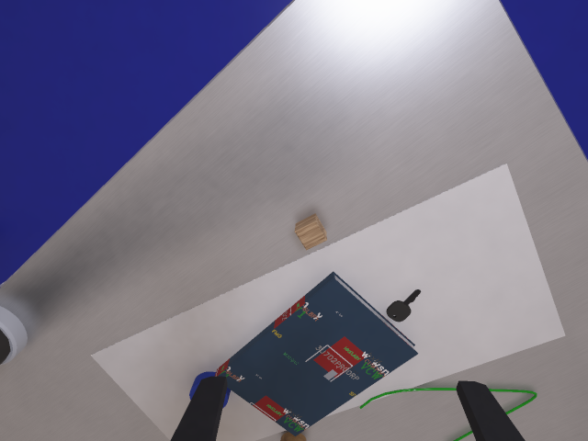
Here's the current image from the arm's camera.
Prompt: Need the closer of the block seen at 310,231 and the book seen at 316,356 to the camera.
Response: the block

Prompt: Need the closer of point 547,111 and the key seen at 401,308 to the camera.
Response: point 547,111

Prompt: Need the closer of point 208,299 and point 197,60 to the camera.
Response: point 208,299

Prompt: Need the closer of point 40,73 and point 284,292 to the camera.
Response: point 284,292

Prompt: Need the closer of point 438,429 and point 544,9 to the camera.
Response: point 438,429

Prompt: How far are the block seen at 310,231 and the key seen at 401,308 from each other? In inches, please.
Response: 6 inches

Prompt: how far between point 208,299 and the book seen at 316,356
In inches, please.
Response: 6 inches

